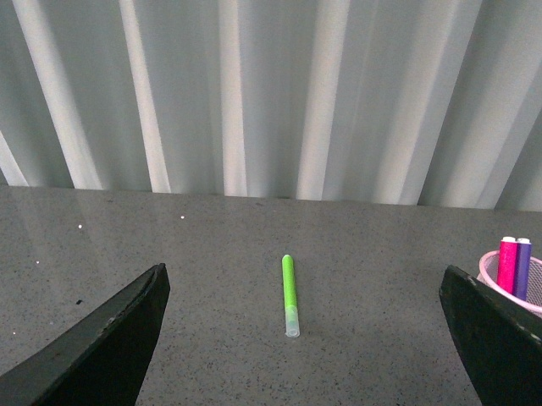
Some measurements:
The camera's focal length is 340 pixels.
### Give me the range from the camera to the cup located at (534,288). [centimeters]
40.1 cm

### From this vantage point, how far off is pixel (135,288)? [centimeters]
8.4 cm

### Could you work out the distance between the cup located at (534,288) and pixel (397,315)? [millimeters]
162 mm

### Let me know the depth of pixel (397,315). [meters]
0.432 m

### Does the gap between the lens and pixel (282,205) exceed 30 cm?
yes

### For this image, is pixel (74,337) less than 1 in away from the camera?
no

